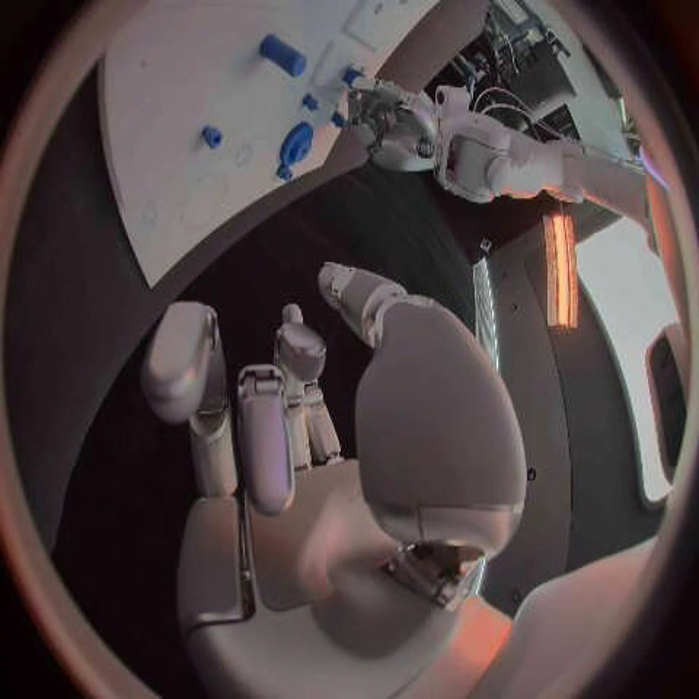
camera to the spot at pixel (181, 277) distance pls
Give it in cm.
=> 22.6 centimeters
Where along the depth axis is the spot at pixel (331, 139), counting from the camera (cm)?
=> 29.6 centimeters
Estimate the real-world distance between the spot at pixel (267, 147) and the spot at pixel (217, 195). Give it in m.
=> 0.077 meters
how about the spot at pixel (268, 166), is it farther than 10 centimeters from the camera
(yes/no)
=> Yes
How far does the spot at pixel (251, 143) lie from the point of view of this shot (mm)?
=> 156 millimeters
